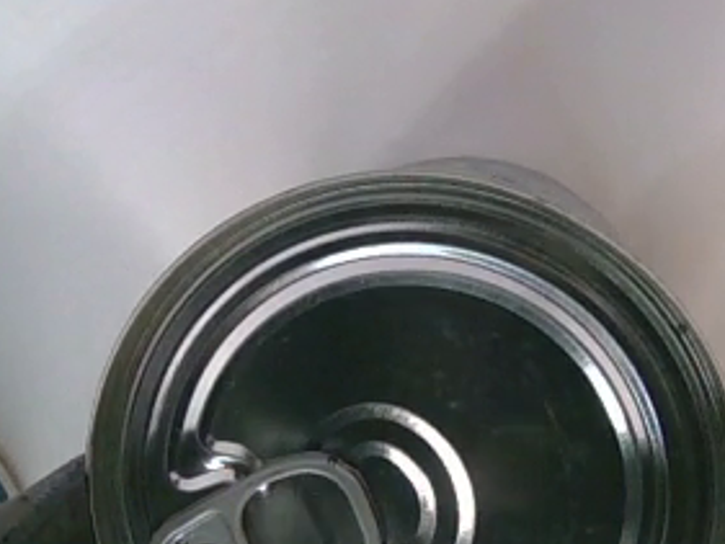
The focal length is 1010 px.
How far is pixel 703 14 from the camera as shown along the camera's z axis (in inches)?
8.76

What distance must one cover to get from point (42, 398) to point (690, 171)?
6.54 inches

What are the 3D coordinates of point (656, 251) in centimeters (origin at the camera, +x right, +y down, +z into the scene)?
(6.9, -0.5, 23.2)

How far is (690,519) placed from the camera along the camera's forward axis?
12.3 cm

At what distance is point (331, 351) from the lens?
0.131m

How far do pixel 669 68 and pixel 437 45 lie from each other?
0.171ft

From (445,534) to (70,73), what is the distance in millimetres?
157

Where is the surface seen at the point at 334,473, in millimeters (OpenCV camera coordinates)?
(-4, 26, 130)

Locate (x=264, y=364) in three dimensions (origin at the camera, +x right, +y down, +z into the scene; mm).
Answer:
(-13, 12, 133)

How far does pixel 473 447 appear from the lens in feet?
0.423

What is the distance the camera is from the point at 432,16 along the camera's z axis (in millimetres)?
229

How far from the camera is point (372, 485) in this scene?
132 millimetres

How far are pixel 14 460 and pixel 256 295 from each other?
154 mm

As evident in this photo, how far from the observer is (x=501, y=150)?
0.232m

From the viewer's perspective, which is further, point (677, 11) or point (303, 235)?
point (677, 11)

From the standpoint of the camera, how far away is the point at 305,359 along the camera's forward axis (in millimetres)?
132

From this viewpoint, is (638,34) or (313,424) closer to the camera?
(313,424)

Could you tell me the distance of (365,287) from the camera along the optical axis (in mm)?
128

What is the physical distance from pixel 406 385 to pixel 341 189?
0.086 feet

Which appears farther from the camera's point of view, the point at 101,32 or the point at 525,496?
the point at 101,32

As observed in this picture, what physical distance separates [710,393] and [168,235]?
153 mm
